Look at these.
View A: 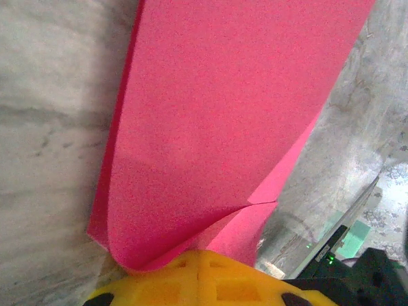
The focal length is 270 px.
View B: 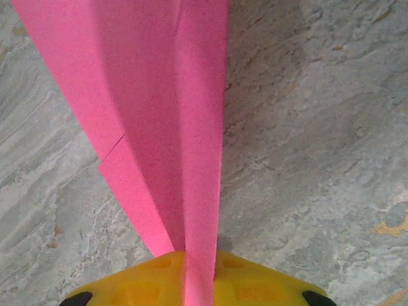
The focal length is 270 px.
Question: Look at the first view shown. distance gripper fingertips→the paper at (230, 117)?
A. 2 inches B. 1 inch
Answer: A.

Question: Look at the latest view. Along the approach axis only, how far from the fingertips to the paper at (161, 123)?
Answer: 1 inch

